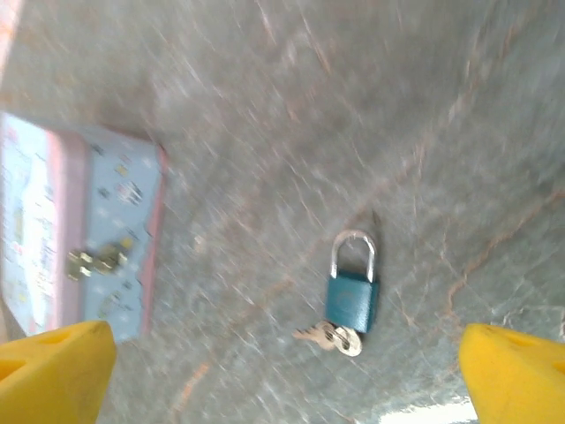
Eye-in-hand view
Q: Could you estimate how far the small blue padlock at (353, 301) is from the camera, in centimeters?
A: 16.5 cm
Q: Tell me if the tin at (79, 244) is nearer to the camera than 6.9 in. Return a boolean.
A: false
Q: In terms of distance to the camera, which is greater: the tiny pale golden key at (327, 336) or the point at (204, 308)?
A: the point at (204, 308)
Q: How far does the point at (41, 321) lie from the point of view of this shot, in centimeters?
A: 25.5 cm
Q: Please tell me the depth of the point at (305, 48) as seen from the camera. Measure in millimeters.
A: 182 mm
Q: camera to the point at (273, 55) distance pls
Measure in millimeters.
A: 196 mm
